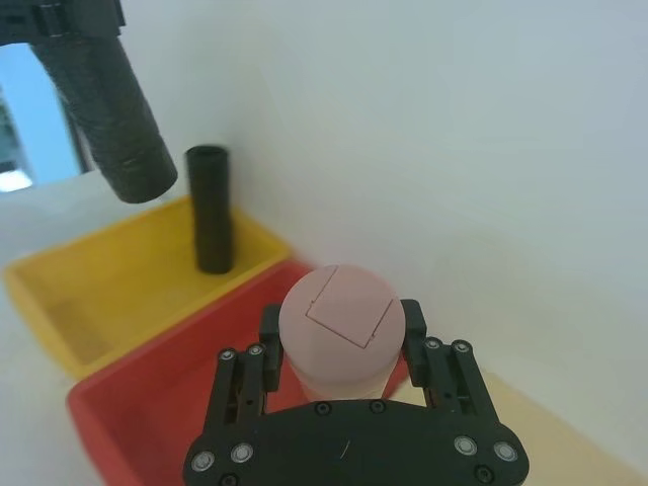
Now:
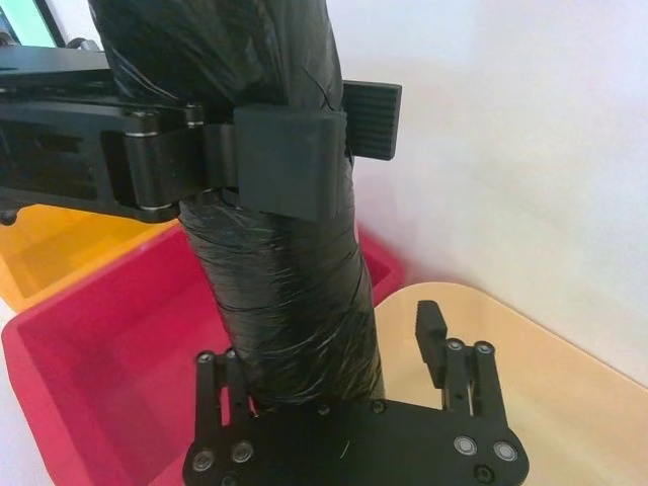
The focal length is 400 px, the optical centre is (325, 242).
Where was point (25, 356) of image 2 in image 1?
[95, 424]
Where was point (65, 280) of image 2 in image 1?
[119, 350]
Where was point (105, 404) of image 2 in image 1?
[144, 470]
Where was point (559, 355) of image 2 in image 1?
[544, 428]
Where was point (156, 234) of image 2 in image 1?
[200, 308]
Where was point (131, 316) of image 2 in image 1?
[166, 382]
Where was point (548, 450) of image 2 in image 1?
out of view
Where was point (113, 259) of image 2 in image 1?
[164, 331]
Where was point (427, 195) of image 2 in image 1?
[443, 294]
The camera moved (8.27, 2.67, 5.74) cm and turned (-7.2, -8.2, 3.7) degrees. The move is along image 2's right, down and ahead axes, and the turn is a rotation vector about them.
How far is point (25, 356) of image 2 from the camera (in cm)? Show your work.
In image 1: (95, 424)
Lens distortion: small
Without the rotation = (95, 424) rotated by (7.2, 8.2, -3.7) degrees = (183, 368)
Disparity in x = 183 - 25 = 158 px
Pixels from centre = 183 - 325 = -142 px
Depth = (focal length * move right - pixels from centre * move ahead) / disparity = (400 * 8.27 - (-142) * 5.74) / 158 = (3308 - (-815.08)) / 158 = 4123.08 / 158 = 26.1 cm
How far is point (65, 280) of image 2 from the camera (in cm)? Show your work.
In image 1: (119, 350)
Lens distortion: small
Without the rotation = (119, 350) rotated by (7.2, 8.2, -3.7) degrees = (196, 303)
Disparity in x = 196 - 65 = 131 px
Pixels from centre = 196 - 325 = -129 px
Depth = (focal length * move right - pixels from centre * move ahead) / disparity = (400 * 8.27 - (-129) * 5.74) / 131 = (3308 - (-740.46)) / 131 = 4048.46 / 131 = 30.9 cm
